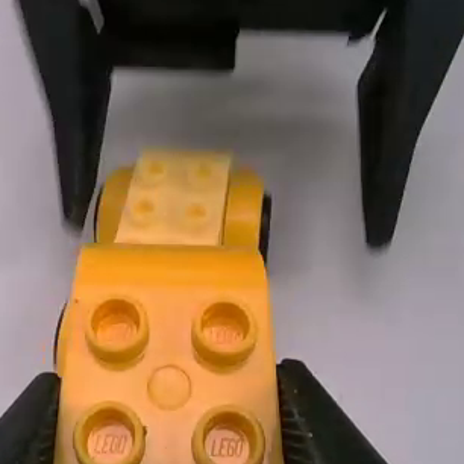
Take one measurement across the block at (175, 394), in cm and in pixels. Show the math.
Real size: about 3.1 cm
Endpoints: (61, 394), (276, 394)
Apparent size = 276 - 61 = 215 px
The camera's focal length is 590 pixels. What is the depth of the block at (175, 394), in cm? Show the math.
Depth = focal length * real size / apparent size = 590 * 3.1 / 215 = 8.5 cm
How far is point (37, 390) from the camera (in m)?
0.083
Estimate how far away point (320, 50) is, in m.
0.288
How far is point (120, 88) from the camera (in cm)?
28.6
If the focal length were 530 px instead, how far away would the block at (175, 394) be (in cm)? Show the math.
Depth = focal length * real size / apparent size = 530 * 3.1 / 215 = 7.6 cm
